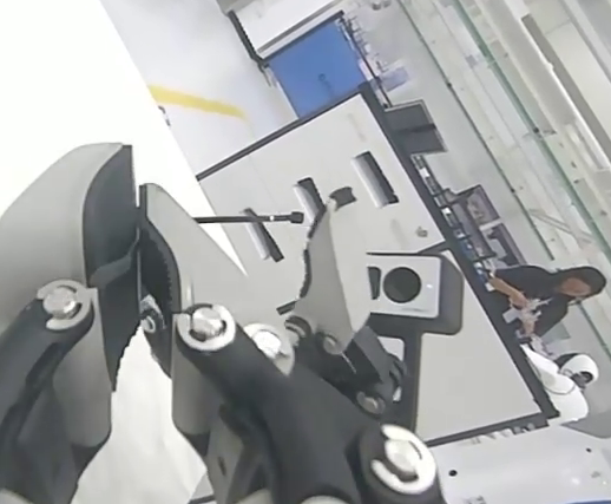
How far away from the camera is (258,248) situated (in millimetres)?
1049

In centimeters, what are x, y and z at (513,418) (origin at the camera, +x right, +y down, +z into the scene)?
(33.3, 27.6, 111.4)

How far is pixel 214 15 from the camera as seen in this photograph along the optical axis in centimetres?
381.4

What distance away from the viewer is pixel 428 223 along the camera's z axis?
3.331 feet

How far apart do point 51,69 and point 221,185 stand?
653mm

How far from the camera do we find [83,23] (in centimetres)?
49.8

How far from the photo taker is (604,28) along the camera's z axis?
4.910 meters

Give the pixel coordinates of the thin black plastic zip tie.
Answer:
(253, 215)

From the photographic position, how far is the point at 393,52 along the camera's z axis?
530.0 centimetres

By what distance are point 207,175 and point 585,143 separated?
5.098m

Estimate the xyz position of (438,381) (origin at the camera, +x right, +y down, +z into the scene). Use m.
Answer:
(0.213, 0.220, 1.092)

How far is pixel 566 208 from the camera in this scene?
5.578 m

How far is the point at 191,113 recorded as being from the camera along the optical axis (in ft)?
8.019
